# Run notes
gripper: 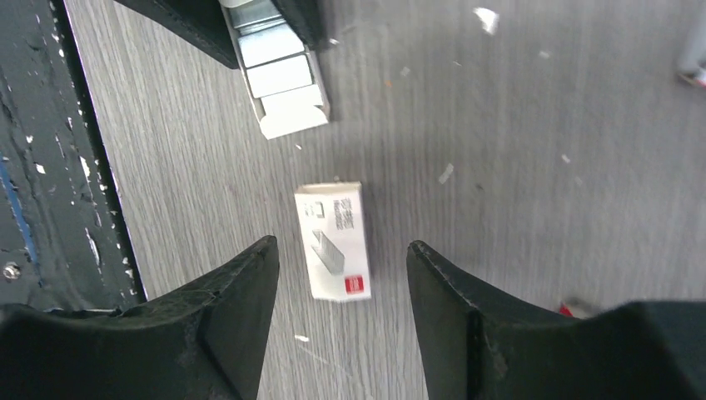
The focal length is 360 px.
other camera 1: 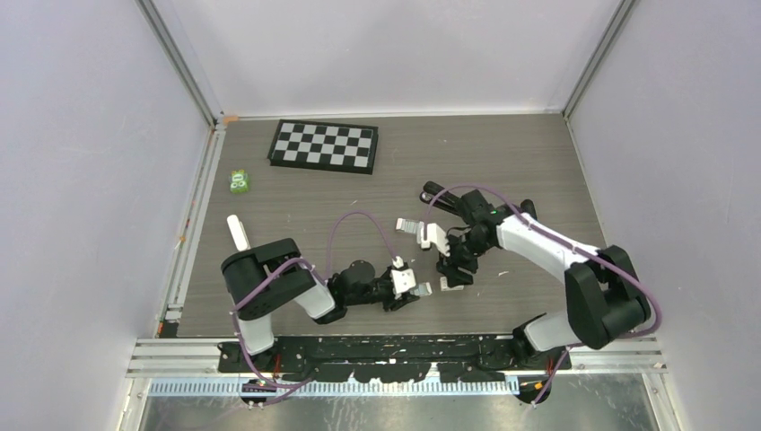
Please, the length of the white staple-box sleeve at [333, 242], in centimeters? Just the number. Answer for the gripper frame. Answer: 5.7
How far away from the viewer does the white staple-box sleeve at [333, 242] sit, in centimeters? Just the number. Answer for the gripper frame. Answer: 16.5
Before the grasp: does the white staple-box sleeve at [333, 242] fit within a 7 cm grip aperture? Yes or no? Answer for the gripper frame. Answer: Yes
